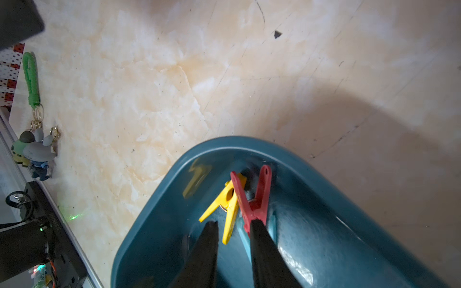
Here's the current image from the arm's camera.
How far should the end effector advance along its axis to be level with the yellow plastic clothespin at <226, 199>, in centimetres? About 3.5 centimetres
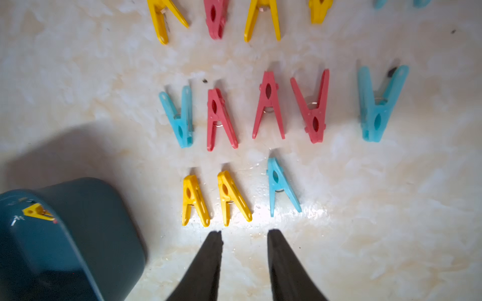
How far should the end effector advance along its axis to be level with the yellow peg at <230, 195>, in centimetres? About 7.0 centimetres
